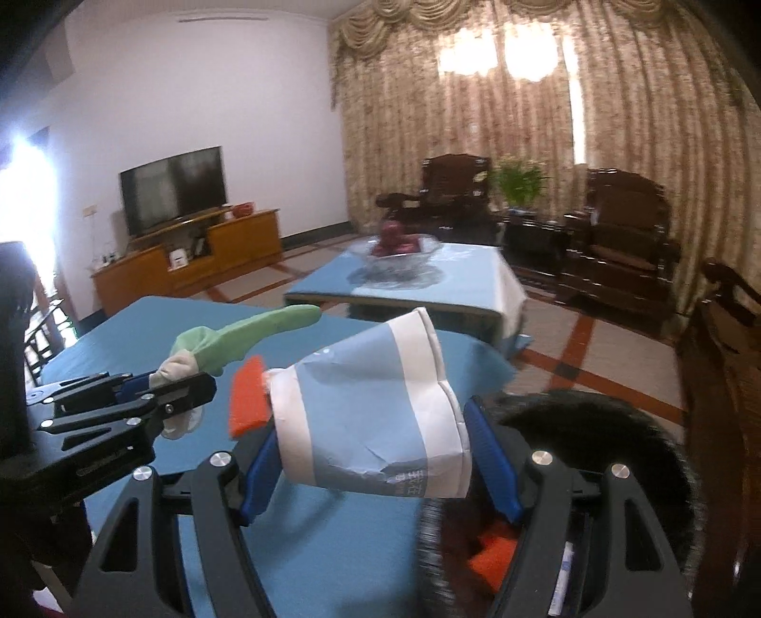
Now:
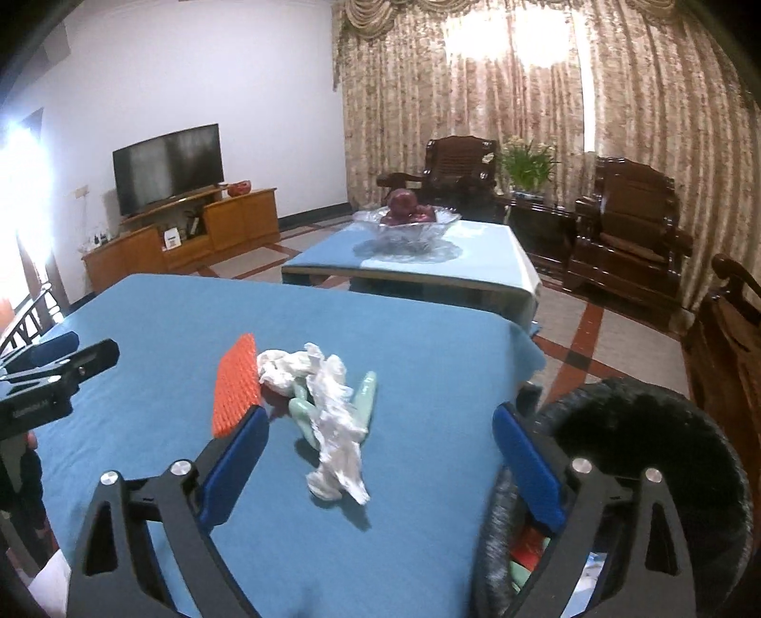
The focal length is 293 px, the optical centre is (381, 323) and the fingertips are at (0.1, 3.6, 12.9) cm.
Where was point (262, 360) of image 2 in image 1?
[270, 377]
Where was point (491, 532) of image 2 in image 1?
[425, 518]
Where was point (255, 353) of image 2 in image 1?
[263, 371]
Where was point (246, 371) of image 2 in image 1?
[257, 386]
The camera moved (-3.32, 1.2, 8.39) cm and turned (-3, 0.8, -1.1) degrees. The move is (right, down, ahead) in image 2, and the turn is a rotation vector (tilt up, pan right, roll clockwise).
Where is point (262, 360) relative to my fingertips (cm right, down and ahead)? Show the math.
Same point in image 1: (270, 377)
Lens distortion: small
Without the rotation = (270, 377) rotated by (3, -0.8, 1.1) degrees = (265, 359)
Shift in x = 265 - 262 = 3 px, too small to triangulate
Depth ≈ 30.9 cm
Right of the camera ≈ -13.3 cm
Down from the camera ≈ 4.2 cm
Offset = (right, down, depth) - fingertips = (-13.3, 4.2, 30.9) - (0.1, 3.6, 12.9) = (-13.4, 0.6, 18.0) cm
Between the fingers? no
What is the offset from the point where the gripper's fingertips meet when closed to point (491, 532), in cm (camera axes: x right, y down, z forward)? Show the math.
Same point in image 1: (425, 518)
Lens distortion: too large to triangulate
Depth ≈ 14.4 cm
Right of the camera ≈ 7.1 cm
Down from the camera ≈ 13.5 cm
Offset = (right, down, depth) - fingertips = (7.1, 13.5, 14.4) - (0.1, 3.6, 12.9) = (7.0, 9.9, 1.5) cm
Between the fingers? no
